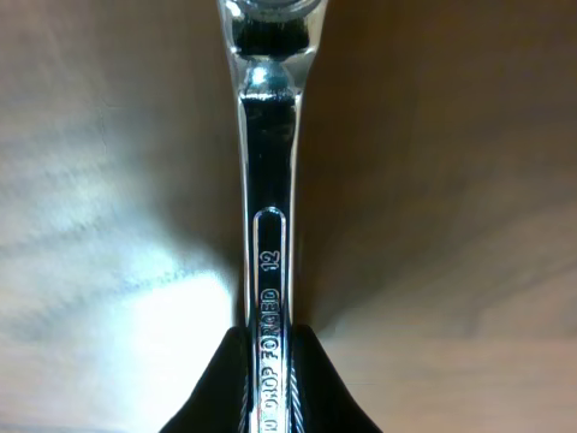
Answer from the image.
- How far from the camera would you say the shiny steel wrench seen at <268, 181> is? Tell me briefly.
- Somewhere near 75 mm.
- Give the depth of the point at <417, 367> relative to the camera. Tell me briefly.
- It's about 106 mm away.
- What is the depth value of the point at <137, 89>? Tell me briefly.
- The point at <137, 89> sits about 73 mm away.
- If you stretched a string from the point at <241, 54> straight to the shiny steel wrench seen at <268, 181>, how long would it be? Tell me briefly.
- The distance is about 23 mm.
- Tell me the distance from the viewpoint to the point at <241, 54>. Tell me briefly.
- Close to 64 mm.
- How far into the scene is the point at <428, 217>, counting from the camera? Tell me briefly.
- 87 mm, roughly.
